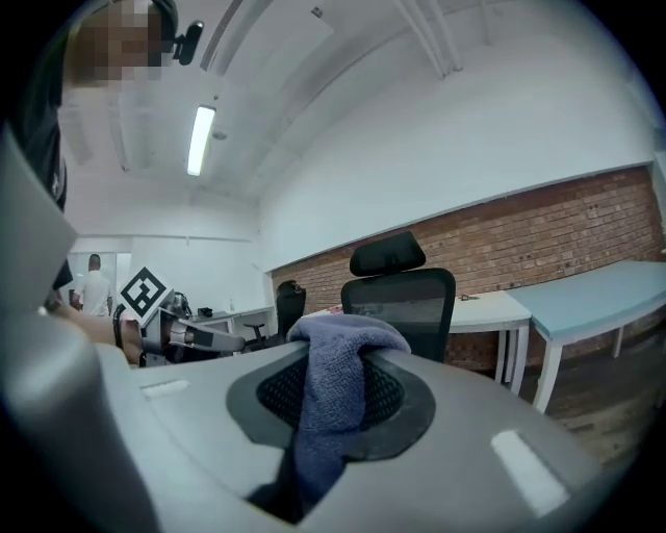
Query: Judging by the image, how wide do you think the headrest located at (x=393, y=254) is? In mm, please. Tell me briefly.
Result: 152 millimeters wide.
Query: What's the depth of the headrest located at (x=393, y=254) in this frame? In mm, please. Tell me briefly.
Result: Approximately 629 millimeters.
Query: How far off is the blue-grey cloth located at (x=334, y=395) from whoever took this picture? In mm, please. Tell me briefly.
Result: It's 82 millimeters away.
